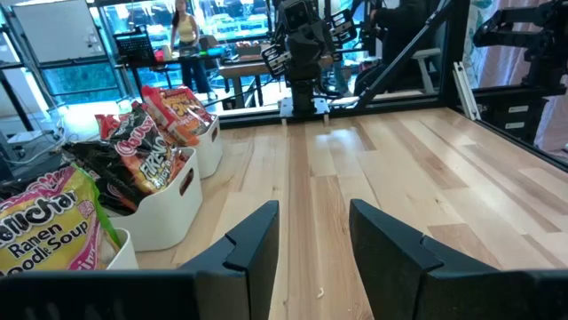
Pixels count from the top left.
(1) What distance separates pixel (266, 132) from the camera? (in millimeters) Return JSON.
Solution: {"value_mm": 701}
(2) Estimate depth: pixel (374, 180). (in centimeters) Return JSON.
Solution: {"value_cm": 44.7}
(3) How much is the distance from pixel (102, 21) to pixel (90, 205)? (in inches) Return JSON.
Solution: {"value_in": 151.3}
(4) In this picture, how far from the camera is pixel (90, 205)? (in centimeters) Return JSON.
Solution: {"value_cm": 22.4}
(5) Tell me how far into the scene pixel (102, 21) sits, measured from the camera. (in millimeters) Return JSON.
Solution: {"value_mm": 3161}
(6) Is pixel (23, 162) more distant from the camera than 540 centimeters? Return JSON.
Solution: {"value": false}
